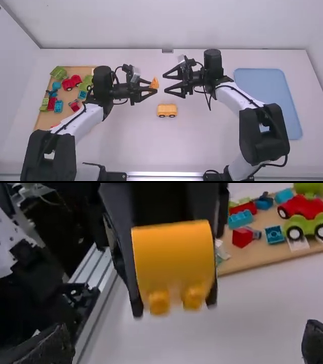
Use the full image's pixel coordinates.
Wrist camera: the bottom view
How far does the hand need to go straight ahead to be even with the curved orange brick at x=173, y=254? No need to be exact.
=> Approximately 1 inch.
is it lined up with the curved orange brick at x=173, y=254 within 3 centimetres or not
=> yes
